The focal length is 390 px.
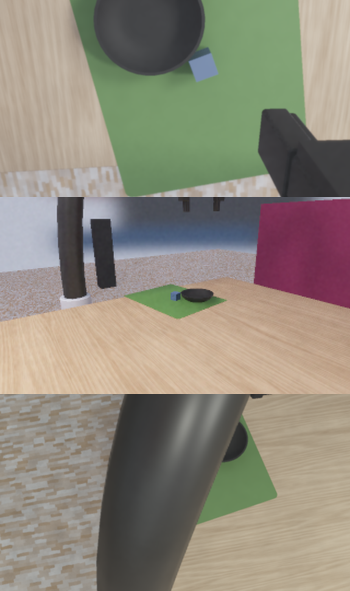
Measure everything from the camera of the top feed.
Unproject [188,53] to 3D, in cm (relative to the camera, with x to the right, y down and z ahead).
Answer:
(1.3, -4.3, 37.3)

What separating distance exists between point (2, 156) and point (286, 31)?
33.7 cm

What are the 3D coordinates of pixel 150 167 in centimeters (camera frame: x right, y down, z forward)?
(-2.8, 7.9, 44.6)

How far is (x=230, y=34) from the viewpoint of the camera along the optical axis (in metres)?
0.391

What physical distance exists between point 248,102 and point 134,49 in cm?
13.5

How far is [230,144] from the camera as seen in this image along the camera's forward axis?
0.439m

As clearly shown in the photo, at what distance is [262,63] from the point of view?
0.403 m

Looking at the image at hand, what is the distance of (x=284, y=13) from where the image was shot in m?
0.385

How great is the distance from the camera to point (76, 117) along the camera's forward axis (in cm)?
41.9

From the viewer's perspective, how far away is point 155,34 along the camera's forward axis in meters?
0.383

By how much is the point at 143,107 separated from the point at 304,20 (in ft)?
0.607

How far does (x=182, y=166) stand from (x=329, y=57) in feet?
0.645

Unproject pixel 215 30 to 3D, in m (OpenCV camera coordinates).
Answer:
(0.041, -0.067, 0.388)

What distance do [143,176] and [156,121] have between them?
0.236ft

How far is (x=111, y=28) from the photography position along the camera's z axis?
1.226 ft

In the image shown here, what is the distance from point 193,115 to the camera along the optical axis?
0.423 metres

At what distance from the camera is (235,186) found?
1203 mm
